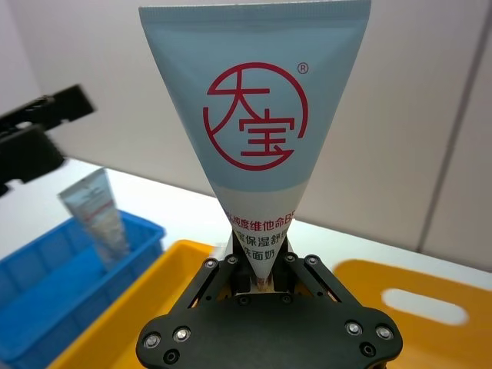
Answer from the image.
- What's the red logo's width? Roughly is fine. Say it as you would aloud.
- Four centimetres
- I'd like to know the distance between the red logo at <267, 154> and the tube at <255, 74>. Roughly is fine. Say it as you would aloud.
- Three centimetres
